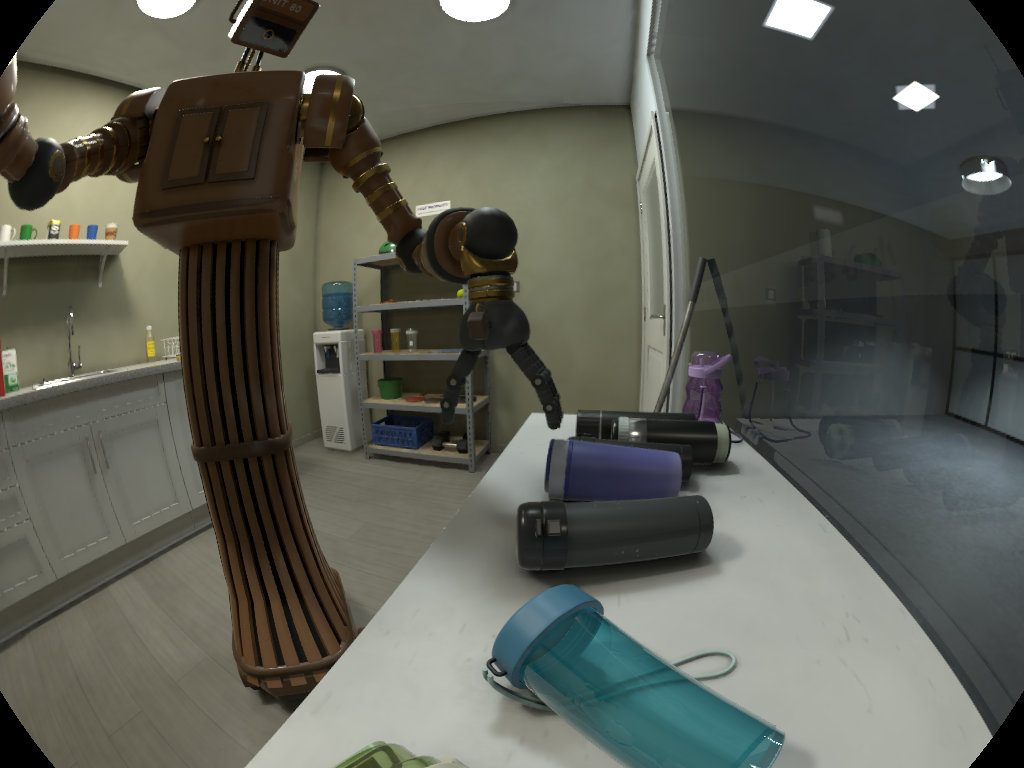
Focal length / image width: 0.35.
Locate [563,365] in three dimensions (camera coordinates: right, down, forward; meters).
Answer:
(0.363, -0.130, 2.513)

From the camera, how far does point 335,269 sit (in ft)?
9.28

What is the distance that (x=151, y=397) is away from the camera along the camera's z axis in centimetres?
108.0

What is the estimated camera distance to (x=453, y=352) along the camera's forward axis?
2323 millimetres

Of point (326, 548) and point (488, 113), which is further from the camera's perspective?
point (488, 113)

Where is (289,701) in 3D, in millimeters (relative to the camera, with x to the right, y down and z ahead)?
(-635, 906, 595)

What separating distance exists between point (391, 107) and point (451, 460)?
8.749 ft

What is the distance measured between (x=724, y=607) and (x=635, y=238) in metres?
2.43

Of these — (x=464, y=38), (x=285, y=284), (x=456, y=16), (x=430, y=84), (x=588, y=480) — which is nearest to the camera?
(x=588, y=480)

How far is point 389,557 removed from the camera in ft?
4.60

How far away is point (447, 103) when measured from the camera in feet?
6.84

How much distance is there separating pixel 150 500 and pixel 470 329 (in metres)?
1.90

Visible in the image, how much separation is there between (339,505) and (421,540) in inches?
24.83

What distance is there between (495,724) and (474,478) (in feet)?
7.12

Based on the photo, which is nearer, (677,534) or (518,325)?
(677,534)

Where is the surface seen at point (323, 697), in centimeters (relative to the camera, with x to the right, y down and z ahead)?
(-12.9, 21.4, 15.4)

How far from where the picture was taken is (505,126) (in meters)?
2.29

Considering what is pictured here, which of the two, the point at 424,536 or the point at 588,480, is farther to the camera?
the point at 424,536

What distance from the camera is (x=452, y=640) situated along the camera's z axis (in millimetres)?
228

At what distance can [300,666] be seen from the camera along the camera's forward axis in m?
0.53

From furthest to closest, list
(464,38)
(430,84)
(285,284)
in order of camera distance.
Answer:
(285,284)
(430,84)
(464,38)

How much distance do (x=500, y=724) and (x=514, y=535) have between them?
236 mm

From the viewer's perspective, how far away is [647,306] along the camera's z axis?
7.086ft
